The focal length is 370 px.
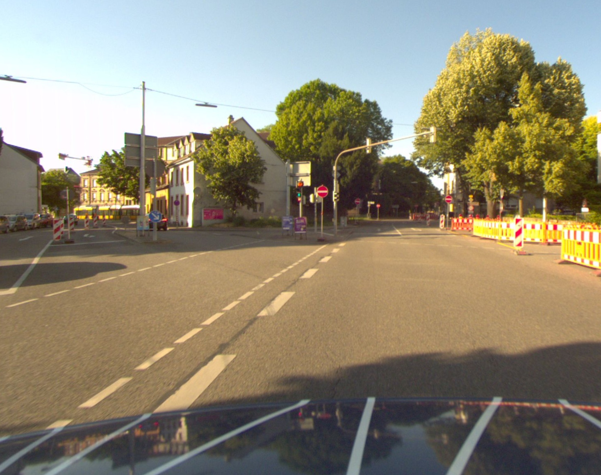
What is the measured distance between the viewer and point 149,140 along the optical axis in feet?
80.7

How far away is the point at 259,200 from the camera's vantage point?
43.0 m

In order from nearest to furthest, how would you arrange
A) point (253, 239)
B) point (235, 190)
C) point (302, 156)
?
point (253, 239)
point (235, 190)
point (302, 156)

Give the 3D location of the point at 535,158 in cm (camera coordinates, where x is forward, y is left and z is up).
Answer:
(2315, -1642, 549)

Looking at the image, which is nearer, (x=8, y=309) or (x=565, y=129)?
(x=8, y=309)

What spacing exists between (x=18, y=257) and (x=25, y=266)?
12.1ft

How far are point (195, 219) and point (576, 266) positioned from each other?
118 ft

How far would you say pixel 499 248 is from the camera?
49.4 ft

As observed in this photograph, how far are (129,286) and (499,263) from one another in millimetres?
9953

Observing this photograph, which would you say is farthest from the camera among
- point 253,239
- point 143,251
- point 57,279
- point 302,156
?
point 302,156

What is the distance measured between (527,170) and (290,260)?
1989cm

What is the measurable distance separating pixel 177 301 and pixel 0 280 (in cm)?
657

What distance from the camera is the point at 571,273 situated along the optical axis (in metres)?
8.46

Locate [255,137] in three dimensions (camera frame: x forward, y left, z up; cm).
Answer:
(4224, 457, 1106)

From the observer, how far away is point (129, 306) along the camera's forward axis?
754 cm

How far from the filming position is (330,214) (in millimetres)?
43158

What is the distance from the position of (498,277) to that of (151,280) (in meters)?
8.49

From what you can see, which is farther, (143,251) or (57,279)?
(143,251)

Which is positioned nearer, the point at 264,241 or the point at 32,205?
the point at 264,241

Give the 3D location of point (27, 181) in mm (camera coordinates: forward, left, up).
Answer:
(54857, 33680, 7339)

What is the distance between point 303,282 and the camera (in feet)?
28.9

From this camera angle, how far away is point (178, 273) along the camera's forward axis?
11.0 metres

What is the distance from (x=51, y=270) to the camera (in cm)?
1285
